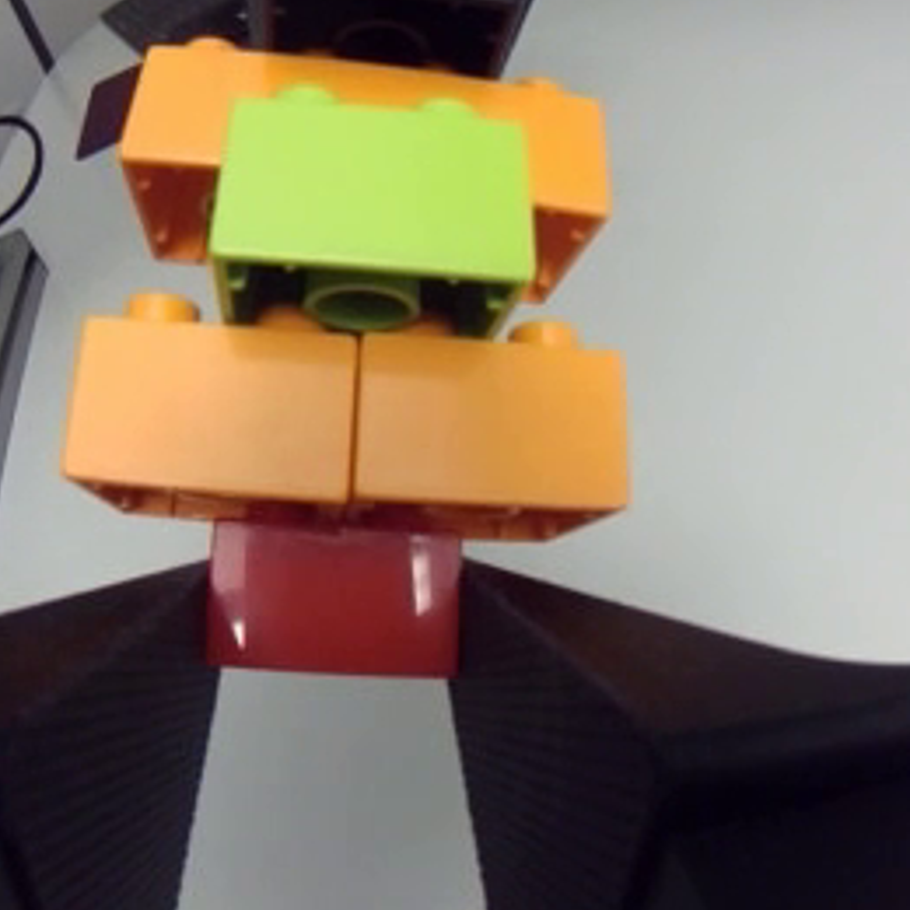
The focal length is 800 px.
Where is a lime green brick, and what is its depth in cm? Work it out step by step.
Position in the image: (369, 208)
Edges: (216, 201), (530, 219)
Span in the image = √((530 - 216)² + (219 - 201)²) = 315 px
Actual span ≈ 3.4 cm
Depth = focal length × actual span / span in the image = 800 × 3.4 / 315 = 8.6 cm
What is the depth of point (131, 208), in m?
0.560
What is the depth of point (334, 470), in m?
0.090
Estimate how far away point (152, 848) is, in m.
0.069
